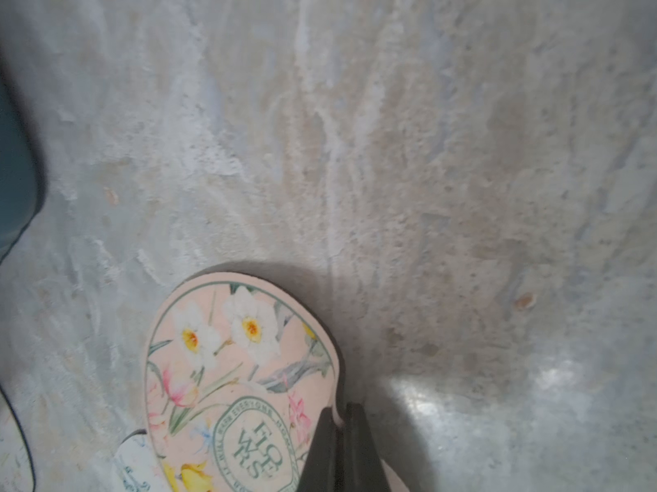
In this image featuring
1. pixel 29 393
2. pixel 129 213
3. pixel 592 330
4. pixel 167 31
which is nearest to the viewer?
pixel 592 330

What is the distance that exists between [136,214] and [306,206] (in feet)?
0.34

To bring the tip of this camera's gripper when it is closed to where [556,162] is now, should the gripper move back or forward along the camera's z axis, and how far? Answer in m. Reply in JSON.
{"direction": "back", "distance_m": 0.018}

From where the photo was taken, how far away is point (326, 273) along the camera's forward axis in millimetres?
111

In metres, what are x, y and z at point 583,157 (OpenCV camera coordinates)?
(0.069, -0.022, 0.072)

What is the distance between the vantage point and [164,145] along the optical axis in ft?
0.45

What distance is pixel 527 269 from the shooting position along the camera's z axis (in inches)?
3.20

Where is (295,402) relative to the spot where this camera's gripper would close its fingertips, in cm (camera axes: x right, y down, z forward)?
(-2.1, 1.3, 3.4)

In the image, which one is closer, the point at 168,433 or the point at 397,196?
the point at 397,196

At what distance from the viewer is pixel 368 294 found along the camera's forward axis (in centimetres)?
10.5

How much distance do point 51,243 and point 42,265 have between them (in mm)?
25

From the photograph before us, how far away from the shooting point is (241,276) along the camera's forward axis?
124 mm

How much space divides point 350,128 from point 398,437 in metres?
0.11

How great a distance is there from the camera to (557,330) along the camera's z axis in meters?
0.08

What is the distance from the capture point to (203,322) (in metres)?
0.14

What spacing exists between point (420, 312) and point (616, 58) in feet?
0.27

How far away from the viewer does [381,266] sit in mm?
101

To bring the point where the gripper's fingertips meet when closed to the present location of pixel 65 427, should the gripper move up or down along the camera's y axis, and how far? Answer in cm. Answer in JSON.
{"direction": "down", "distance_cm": 9.0}

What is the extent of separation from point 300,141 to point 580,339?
111mm

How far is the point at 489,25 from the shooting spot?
0.255 ft

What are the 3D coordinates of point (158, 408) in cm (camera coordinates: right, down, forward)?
(-10.7, 9.6, 17.6)

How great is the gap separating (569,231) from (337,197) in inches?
2.86

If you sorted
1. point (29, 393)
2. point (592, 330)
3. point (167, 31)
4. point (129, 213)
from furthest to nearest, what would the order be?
point (29, 393)
point (129, 213)
point (167, 31)
point (592, 330)

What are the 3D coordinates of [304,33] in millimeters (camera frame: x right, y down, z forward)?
(-8, -70, 101)

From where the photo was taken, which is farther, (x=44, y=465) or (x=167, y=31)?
(x=44, y=465)

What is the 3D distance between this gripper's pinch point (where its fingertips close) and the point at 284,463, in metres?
0.07

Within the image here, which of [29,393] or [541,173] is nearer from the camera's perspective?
[541,173]
